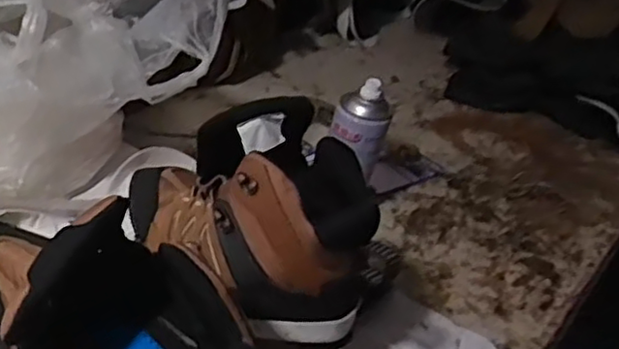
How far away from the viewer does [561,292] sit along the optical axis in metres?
0.89

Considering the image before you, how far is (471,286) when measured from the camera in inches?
33.58

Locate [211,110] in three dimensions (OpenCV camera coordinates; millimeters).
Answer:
(-156, -98, 1052)

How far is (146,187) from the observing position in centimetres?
61.2

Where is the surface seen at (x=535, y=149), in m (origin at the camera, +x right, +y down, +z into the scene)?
(0.340, -0.031, 1.187)

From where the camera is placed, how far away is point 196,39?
690 millimetres

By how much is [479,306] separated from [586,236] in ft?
0.73

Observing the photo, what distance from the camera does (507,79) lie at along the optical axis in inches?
53.35

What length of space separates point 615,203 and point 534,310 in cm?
33.7

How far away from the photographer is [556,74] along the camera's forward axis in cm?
125.1

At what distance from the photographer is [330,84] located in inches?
48.66

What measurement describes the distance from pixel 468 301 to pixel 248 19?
594 mm

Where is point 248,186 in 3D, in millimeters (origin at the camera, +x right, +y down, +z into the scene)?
(-46, 9, 488)

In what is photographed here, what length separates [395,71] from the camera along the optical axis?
4.158 feet

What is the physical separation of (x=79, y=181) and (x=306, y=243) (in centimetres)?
34.6

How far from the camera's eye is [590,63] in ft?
3.98
